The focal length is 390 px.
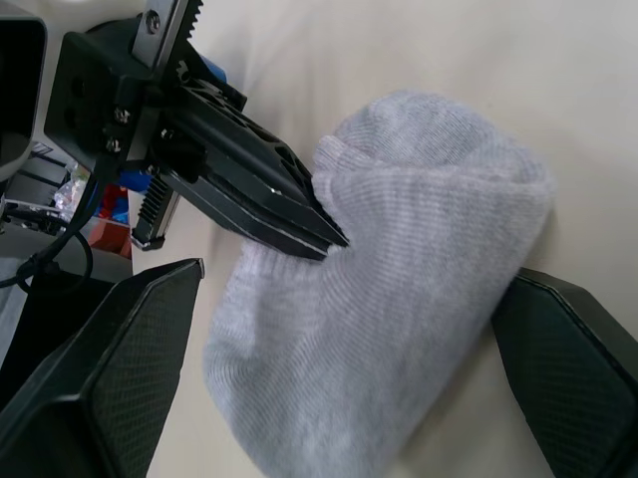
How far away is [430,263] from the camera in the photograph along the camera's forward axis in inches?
3.19

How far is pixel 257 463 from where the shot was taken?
9.5 cm

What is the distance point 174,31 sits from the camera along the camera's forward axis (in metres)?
0.11

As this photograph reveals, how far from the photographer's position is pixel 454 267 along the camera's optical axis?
79 millimetres

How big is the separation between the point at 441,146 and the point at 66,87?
11.0cm

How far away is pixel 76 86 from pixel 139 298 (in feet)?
0.27

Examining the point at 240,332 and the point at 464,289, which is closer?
the point at 464,289

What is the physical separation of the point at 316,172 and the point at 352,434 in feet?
0.23

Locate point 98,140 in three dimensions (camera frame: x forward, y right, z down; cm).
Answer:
(11.8, -6.8, -2.9)

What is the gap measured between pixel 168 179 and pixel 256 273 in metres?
0.04

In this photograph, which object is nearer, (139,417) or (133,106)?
(139,417)

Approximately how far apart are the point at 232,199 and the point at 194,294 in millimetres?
36

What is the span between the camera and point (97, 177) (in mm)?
122

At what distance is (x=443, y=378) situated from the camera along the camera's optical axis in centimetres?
8.4

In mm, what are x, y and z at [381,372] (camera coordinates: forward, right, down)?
(84, 14, 30)

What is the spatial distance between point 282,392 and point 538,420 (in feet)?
0.19

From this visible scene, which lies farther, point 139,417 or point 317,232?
point 317,232

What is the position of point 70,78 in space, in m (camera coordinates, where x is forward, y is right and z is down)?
(0.112, -0.073, -0.047)

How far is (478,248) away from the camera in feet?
0.26

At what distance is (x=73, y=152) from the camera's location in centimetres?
12.2

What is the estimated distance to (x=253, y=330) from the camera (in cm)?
11.1
